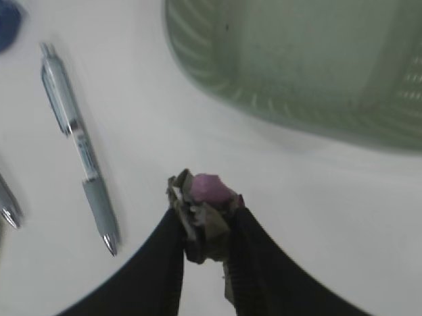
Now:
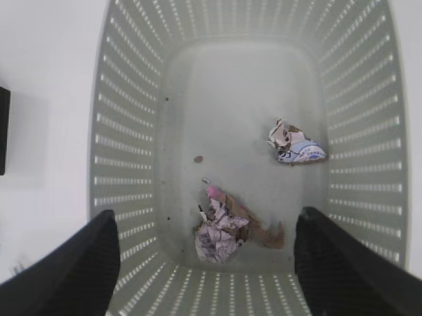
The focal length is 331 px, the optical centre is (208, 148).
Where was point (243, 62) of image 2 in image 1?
out of view
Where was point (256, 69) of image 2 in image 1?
out of view
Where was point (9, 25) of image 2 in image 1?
out of view
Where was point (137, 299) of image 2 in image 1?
[201, 72]
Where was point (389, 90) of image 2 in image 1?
out of view
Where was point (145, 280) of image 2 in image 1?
[205, 69]
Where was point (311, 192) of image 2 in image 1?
[400, 36]
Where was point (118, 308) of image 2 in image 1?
[187, 63]
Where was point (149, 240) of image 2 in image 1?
[207, 45]
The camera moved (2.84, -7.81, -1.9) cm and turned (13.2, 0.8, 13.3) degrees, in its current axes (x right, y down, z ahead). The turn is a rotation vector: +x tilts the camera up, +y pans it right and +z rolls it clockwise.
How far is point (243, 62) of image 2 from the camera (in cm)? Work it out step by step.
Same point in image 1: out of view, so can't triangulate
Depth by eye ≈ 26.1 cm
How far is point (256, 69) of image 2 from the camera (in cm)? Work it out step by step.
Same point in image 1: out of view, so can't triangulate
Depth by eye ≈ 25.9 cm
